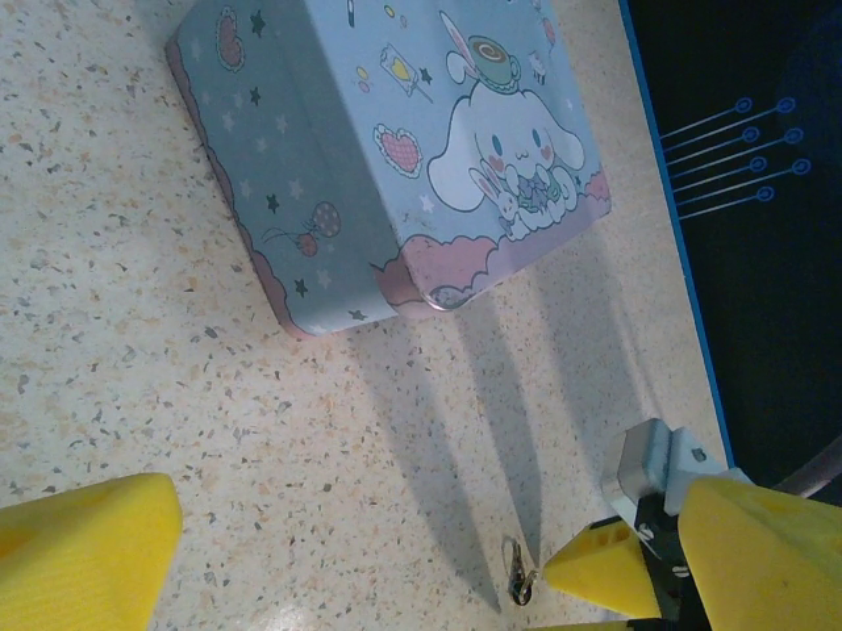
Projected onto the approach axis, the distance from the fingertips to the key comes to 11.5 centimeters.
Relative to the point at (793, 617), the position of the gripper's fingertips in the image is higher.
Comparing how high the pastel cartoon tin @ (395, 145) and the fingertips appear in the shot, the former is higher.
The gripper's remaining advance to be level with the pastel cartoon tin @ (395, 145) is 8.9 centimeters.
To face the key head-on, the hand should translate 5.2 centimeters right and 18.1 centimeters down.
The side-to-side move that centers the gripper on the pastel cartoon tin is 1.0 centimeters left.
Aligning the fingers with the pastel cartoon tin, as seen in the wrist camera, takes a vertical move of 4.9 centimeters up.
